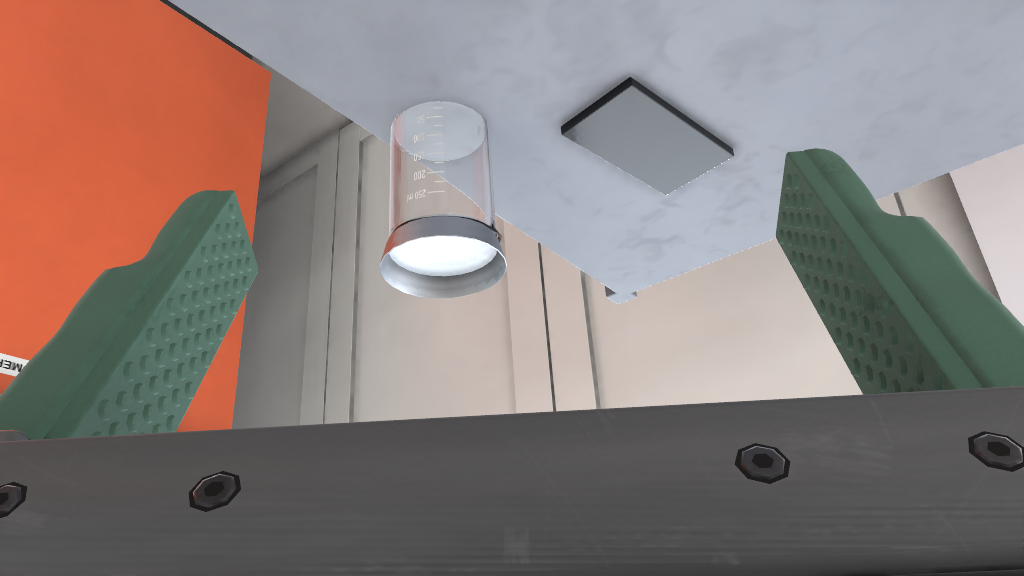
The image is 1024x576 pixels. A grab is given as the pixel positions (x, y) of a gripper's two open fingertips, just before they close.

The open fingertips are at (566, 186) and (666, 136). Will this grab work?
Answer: No

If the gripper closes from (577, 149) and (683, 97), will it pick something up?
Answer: Yes

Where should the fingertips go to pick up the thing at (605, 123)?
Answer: [[604, 167], [698, 106]]

